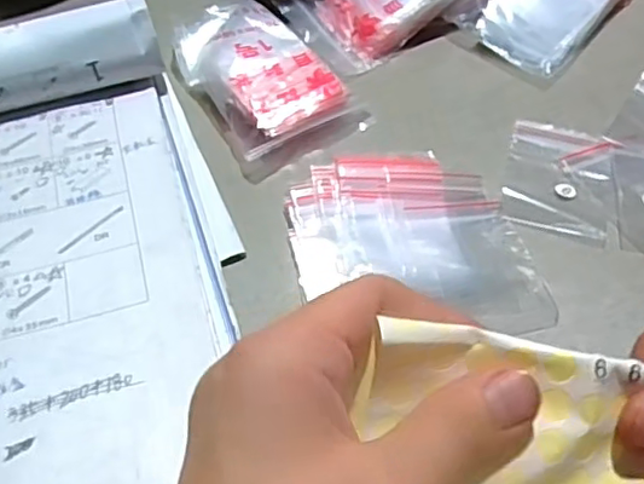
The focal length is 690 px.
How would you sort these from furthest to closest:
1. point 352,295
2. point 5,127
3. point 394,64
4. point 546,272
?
point 394,64
point 5,127
point 546,272
point 352,295

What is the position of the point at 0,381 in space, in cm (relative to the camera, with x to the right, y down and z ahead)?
(-12.5, 5.4, 26.8)

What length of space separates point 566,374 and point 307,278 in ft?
0.415

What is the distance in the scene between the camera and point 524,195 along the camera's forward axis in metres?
0.330

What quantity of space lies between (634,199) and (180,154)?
222mm

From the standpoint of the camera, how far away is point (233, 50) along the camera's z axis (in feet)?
1.212

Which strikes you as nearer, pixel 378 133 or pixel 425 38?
pixel 378 133

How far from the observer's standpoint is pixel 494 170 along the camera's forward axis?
1.118 feet

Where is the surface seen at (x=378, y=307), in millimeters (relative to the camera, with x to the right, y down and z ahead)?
(17, 20, 204)

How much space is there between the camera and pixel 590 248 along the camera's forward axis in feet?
1.029

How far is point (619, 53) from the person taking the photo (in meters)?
0.399

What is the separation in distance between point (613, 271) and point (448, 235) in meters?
0.073

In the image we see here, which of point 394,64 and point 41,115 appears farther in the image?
point 394,64

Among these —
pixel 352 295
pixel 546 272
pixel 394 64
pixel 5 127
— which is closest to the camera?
pixel 352 295

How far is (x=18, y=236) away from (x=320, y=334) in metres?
0.189

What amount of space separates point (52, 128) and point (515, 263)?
0.771ft

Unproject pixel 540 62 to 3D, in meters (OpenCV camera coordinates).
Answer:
(0.123, -0.101, 0.387)

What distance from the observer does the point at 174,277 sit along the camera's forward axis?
295 mm

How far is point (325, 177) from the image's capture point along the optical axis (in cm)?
32.7

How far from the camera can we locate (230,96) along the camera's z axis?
1.168 ft

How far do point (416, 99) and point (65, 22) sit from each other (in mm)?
186

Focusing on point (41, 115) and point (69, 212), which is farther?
point (41, 115)

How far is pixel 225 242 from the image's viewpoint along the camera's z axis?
12.42 inches
